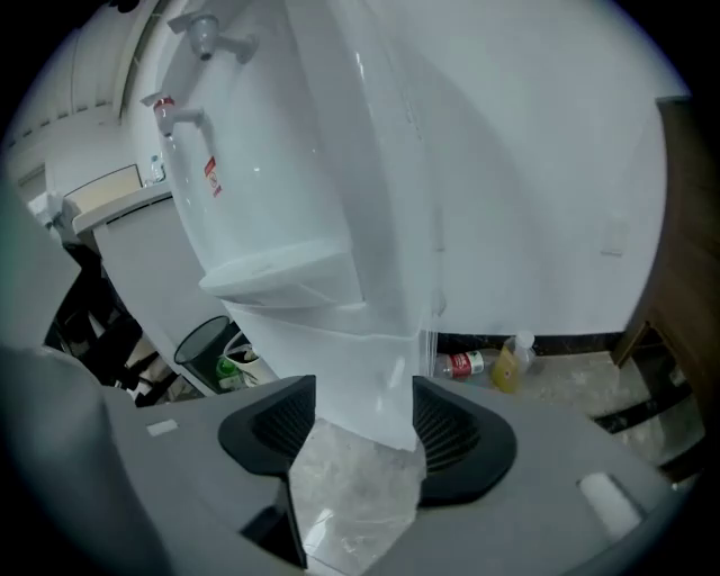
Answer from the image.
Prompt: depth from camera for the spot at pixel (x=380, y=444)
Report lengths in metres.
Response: 0.312

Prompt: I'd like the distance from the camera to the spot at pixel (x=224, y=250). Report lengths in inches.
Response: 7.2

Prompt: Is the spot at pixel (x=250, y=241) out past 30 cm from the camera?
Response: No.

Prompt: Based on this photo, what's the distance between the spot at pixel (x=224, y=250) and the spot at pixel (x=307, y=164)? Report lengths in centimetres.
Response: 17.2

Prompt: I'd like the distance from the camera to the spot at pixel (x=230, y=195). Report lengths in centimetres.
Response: 13.2

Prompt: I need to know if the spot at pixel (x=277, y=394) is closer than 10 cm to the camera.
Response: Yes.

